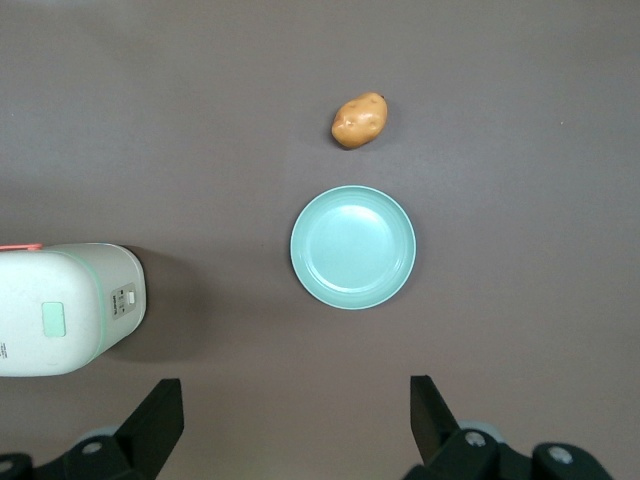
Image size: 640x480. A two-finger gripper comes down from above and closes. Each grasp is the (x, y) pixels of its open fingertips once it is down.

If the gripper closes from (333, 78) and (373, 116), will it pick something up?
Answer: No

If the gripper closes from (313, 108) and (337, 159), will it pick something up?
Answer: No

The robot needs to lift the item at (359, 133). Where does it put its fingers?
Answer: [[346, 98], [373, 146]]

